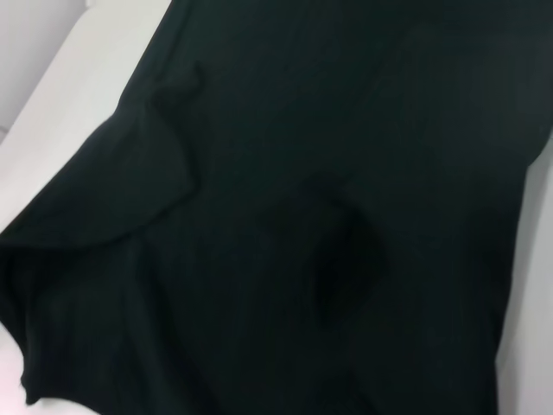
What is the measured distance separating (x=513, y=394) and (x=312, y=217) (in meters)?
0.14

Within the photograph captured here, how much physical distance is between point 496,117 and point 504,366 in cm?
11.9

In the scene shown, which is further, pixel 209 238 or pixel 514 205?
pixel 209 238

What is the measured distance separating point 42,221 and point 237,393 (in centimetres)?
30.6

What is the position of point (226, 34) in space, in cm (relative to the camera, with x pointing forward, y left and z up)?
(47.5, 5.0, 15.8)

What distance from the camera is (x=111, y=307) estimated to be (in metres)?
0.39

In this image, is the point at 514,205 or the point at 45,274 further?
the point at 45,274

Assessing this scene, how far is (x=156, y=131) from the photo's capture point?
46.0 cm

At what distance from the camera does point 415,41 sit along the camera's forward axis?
1.049ft

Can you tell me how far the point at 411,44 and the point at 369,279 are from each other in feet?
0.50

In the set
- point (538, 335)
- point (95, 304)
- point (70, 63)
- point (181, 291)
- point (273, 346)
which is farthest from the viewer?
point (70, 63)

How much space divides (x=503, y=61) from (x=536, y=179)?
0.07 m

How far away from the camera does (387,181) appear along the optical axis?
28.2cm

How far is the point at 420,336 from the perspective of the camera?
0.769 ft

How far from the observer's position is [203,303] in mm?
332

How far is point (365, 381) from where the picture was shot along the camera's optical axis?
241 millimetres

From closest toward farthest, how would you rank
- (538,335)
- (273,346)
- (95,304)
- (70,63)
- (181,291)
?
(538,335) → (273,346) → (181,291) → (95,304) → (70,63)

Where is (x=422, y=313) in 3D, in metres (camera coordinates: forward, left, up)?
(0.239, -0.064, -0.047)

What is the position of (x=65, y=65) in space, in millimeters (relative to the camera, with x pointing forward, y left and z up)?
(736, 301, 201)

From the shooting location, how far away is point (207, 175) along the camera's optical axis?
0.39m

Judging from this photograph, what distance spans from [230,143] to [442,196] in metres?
0.18

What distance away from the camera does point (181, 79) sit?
1.578 feet

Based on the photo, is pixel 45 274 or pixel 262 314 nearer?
pixel 262 314
